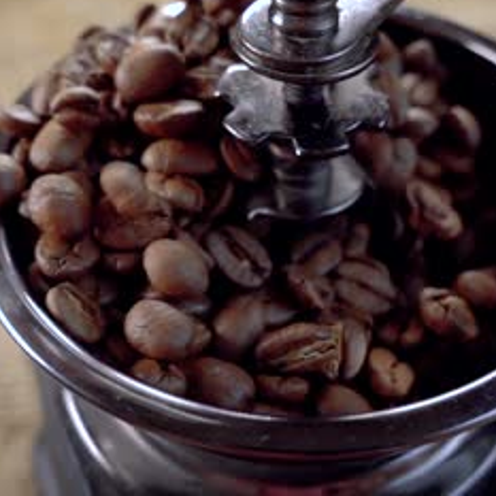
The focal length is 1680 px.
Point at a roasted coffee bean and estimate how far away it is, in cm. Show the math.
Position in the image: (164, 331)
Edge pixels: (126, 320), (207, 343)
Size in pixels = sqrt((207 - 126)^2 + (343 - 320)^2) = 84 px
Real size: about 1.1 cm
Distance = focal length * real size / size in pixels = 1680 * 1.1 / 84 = 22.0 cm
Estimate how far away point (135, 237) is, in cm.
22.7
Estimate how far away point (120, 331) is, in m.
0.227
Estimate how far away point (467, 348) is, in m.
0.244
